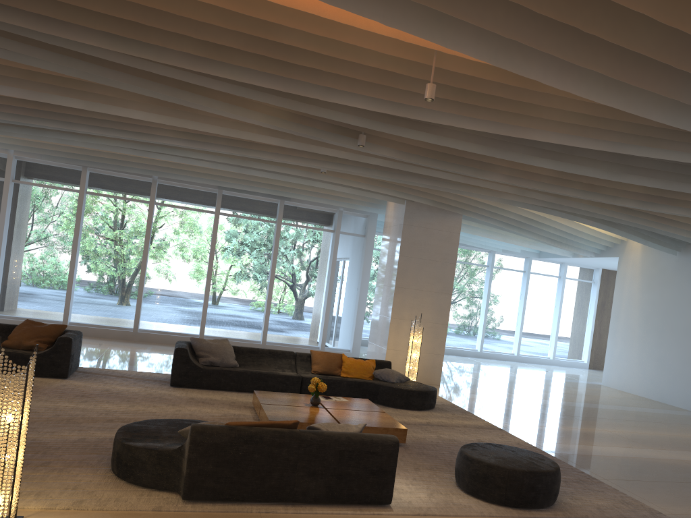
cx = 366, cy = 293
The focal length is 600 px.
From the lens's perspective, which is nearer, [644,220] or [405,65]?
[405,65]

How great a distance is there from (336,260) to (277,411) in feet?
24.2

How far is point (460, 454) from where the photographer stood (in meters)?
5.69

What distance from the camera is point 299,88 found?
564 centimetres

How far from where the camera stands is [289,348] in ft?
45.2

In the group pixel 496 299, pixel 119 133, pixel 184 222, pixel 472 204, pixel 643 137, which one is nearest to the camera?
pixel 643 137

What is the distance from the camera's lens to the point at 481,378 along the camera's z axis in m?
14.2

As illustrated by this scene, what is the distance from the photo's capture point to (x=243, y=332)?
44.9ft

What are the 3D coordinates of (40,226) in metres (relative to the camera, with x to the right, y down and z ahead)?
(-6.75, -1.38, 12.41)

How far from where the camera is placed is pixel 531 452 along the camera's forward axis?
599 centimetres

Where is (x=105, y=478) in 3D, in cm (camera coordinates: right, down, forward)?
(-206, 146, 473)

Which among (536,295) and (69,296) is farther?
(536,295)

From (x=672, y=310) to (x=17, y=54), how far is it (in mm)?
13841

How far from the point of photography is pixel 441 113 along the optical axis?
597cm

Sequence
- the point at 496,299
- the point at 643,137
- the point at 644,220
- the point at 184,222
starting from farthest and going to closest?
the point at 496,299
the point at 184,222
the point at 644,220
the point at 643,137

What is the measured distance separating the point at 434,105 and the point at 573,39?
1726 mm

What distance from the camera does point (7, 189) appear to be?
1201 cm

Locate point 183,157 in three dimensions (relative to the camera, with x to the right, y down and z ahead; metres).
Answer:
(-3.14, -2.33, 10.26)

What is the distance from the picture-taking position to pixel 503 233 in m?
15.8

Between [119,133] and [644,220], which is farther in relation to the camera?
[644,220]

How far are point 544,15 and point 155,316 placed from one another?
11163mm

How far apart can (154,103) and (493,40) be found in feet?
15.3

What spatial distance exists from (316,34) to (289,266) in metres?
8.98
